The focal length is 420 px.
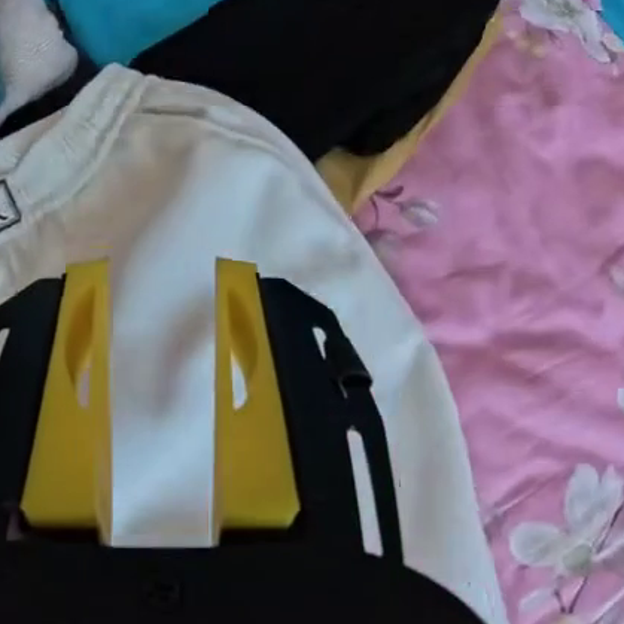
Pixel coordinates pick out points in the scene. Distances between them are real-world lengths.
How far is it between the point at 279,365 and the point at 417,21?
0.947 ft

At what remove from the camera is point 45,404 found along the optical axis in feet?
0.22

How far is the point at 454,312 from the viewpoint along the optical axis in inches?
10.59

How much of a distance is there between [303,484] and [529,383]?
0.24 metres

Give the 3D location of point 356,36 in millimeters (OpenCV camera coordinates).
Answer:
(44, -188, 260)

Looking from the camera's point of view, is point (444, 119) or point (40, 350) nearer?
point (40, 350)

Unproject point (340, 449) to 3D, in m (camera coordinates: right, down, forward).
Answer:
(0.006, 0.025, 0.076)

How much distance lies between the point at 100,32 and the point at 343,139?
0.30 m

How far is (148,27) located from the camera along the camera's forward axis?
0.33 m

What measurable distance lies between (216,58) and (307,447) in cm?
28.4

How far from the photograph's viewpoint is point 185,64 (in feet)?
0.86

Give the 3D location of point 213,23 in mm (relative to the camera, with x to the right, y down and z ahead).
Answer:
(-62, -224, 271)

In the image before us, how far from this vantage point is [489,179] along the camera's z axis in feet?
0.93

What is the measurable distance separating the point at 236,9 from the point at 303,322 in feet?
0.98

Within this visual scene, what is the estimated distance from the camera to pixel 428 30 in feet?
0.85

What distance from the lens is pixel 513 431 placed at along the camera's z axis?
0.26 meters

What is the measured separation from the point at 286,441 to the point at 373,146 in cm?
23.6

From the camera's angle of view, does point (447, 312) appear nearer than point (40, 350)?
No

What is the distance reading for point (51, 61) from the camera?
0.25 metres

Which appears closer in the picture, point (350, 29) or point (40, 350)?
point (40, 350)

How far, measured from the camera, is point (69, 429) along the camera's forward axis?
0.209 feet
